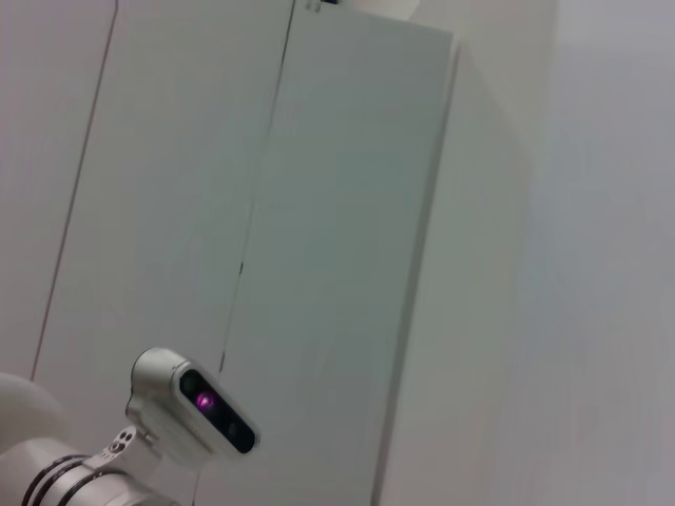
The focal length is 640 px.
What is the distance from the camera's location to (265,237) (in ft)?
4.474

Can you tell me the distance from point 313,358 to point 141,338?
1.184ft

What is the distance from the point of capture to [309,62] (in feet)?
4.554

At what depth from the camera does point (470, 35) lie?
4.287ft

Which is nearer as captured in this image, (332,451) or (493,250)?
(493,250)

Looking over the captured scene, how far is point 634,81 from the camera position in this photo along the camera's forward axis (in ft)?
2.465

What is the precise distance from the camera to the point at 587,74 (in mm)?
850

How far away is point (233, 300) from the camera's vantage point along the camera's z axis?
1353 millimetres

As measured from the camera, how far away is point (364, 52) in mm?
1395

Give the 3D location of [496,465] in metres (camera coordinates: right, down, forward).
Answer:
(0.209, 0.289, 0.888)

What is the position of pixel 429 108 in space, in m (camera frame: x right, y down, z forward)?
(0.185, -0.323, 1.392)

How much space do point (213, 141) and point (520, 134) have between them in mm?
665

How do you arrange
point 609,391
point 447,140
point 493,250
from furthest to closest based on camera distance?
1. point 447,140
2. point 493,250
3. point 609,391

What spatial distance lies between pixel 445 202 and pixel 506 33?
32.8 centimetres

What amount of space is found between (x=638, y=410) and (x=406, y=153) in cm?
84.9

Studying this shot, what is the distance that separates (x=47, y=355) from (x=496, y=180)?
3.146 ft

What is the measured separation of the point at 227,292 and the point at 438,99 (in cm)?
61.8

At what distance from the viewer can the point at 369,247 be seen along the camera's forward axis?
136.9cm

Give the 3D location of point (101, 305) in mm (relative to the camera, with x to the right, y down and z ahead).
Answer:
(-505, 102, 1339)

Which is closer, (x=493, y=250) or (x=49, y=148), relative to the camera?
(x=493, y=250)

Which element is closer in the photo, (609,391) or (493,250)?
(609,391)

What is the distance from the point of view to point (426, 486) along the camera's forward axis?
3.618ft

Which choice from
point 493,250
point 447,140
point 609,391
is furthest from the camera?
point 447,140
